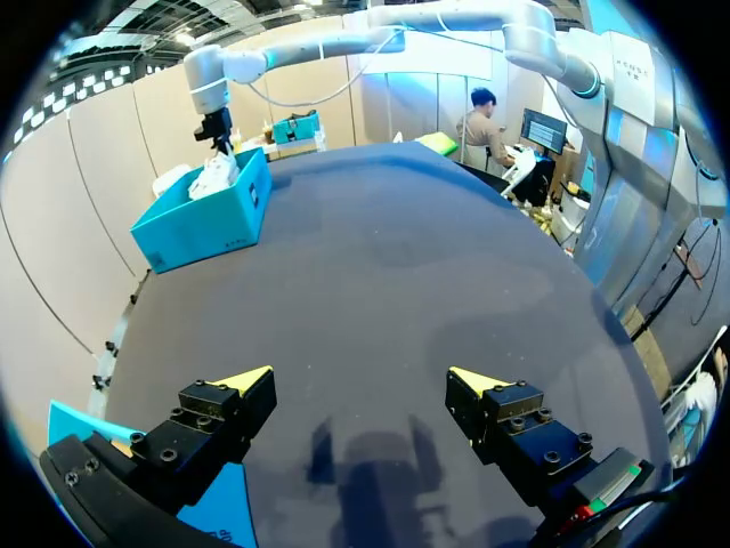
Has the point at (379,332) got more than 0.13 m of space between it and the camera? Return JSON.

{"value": true}

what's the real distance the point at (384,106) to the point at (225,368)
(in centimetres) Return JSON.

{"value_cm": 238.9}

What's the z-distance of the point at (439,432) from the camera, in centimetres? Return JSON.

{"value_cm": 21.0}

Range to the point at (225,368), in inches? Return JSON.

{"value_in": 10.9}

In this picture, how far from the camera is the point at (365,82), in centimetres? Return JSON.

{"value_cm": 168.4}

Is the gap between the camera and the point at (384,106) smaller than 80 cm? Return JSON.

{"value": false}

